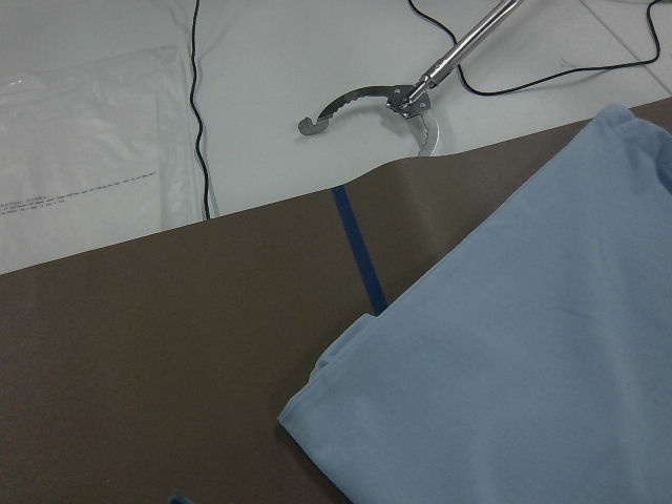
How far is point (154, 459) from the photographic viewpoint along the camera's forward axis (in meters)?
0.284

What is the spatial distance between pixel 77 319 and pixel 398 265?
22.5 cm

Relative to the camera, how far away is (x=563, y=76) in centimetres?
57.7

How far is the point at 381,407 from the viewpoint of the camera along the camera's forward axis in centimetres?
28.8

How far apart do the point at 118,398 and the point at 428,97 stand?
0.455 m

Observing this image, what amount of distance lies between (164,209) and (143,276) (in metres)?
0.178

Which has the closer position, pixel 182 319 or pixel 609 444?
pixel 609 444

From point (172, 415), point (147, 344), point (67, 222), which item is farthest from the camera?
point (67, 222)

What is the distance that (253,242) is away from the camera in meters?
0.357

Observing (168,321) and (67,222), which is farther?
(67,222)

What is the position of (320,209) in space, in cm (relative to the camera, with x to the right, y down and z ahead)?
(-1.2, -3.4, 36.7)

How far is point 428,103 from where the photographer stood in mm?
542

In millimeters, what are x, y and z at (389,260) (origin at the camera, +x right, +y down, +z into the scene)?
(37, 4, 340)

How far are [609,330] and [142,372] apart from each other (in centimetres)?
29.5

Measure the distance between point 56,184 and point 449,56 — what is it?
46.6 centimetres

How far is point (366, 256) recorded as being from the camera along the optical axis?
0.343 meters

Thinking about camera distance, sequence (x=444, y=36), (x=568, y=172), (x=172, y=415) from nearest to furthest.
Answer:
(x=172, y=415)
(x=568, y=172)
(x=444, y=36)

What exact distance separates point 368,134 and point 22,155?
1.324 ft

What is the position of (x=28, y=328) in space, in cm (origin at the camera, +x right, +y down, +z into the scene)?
(-21.2, 5.1, 33.6)

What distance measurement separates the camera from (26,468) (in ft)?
0.942

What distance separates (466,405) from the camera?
11.22 inches

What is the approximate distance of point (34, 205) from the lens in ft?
1.732

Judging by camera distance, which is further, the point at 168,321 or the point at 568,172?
the point at 568,172
